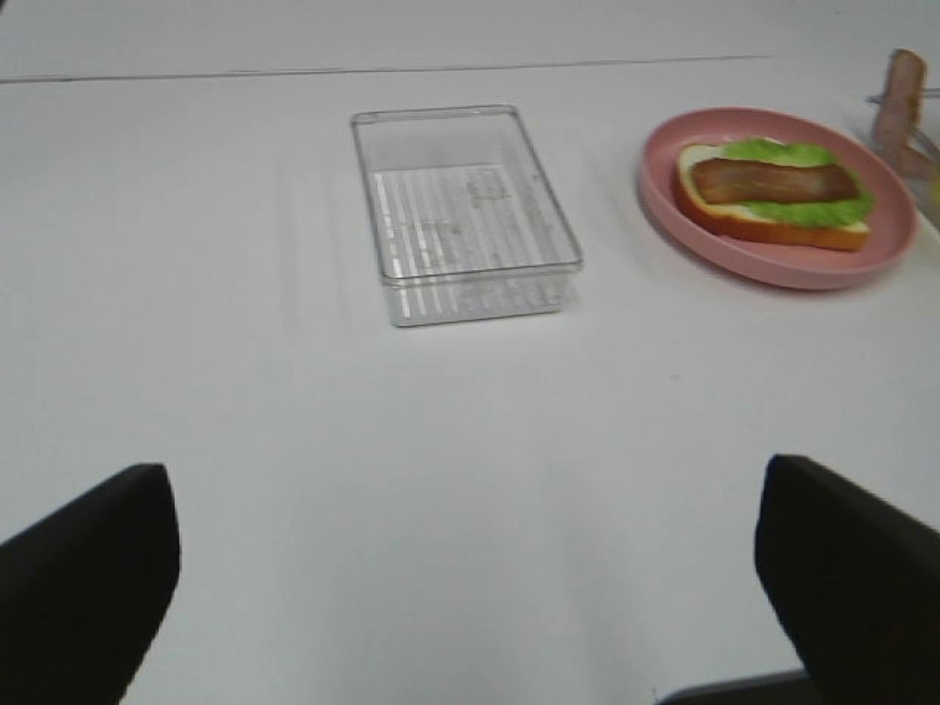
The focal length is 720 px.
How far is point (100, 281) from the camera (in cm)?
48.7
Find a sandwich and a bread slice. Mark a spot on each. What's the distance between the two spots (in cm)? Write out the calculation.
Sandwich: pixel (758, 190), depth ~ 55.2 cm
Bread slice: pixel (723, 219), depth ~ 54.3 cm
Offset in the image plane ~ 3.8 cm
Depth offset = 55.2 - 54.3 = 0.9 cm
Straight-line distance = sqrt(offset in the image plane**2 + depth offset**2) = sqrt(3.8**2 + 0.9**2) = 3.9 cm
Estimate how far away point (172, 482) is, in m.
0.391
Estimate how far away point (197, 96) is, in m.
0.644
